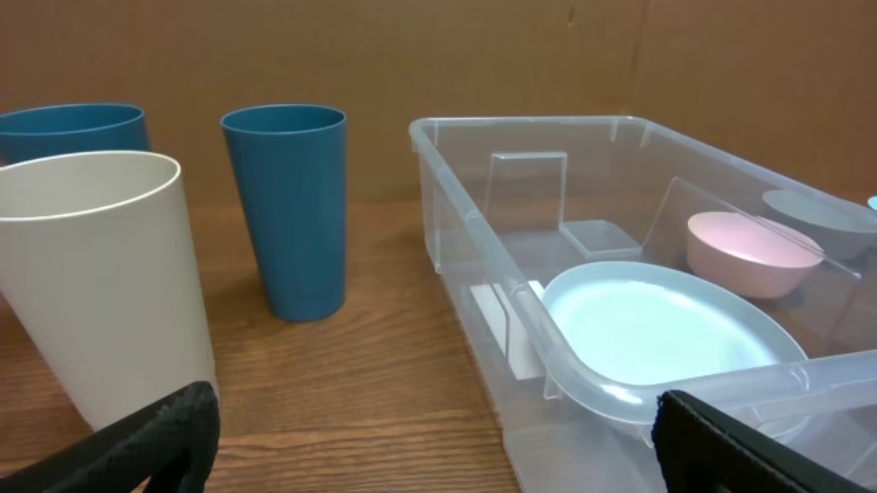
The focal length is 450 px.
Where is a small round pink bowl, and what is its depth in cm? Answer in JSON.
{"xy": [744, 258], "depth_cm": 36.5}
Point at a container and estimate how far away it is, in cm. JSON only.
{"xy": [558, 193], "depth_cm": 52.0}
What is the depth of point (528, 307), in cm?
19.5
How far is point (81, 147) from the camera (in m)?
0.282
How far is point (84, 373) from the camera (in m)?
0.220
